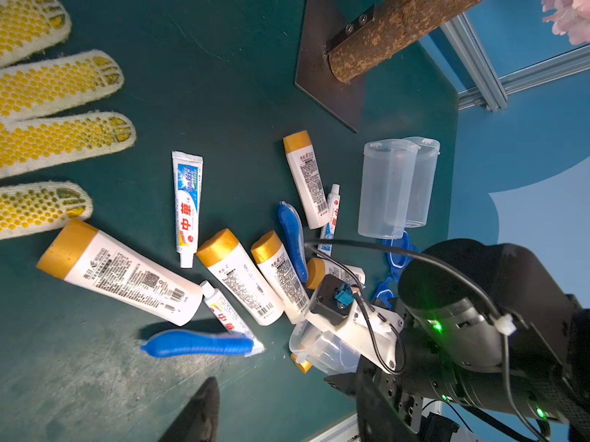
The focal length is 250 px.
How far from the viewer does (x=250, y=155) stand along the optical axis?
0.296m

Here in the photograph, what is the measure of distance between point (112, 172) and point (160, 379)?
0.615ft

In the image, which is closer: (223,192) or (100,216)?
(100,216)

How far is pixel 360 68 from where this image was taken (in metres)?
0.361

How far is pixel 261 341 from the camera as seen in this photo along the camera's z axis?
30.7cm

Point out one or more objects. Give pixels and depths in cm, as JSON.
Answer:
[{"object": "dark base plate", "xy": [322, 92], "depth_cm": 36.9}]

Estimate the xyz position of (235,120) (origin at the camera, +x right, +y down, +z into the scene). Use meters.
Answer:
(-0.067, -0.103, 0.285)

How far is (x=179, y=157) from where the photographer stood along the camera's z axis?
24.4cm

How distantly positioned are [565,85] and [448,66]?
24.8 cm

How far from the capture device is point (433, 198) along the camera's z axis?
63.7cm

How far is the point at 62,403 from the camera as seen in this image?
0.184 m

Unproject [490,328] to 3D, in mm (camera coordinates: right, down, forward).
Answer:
(108, 56, 137)

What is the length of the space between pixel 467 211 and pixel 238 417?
28.50 inches

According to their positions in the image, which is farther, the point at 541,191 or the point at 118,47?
the point at 541,191

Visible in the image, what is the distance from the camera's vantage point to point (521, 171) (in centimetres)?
63.6

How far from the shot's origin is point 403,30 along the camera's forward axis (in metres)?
0.304

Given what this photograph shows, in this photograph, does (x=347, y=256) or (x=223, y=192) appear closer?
(x=223, y=192)

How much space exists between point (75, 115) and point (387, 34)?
329mm
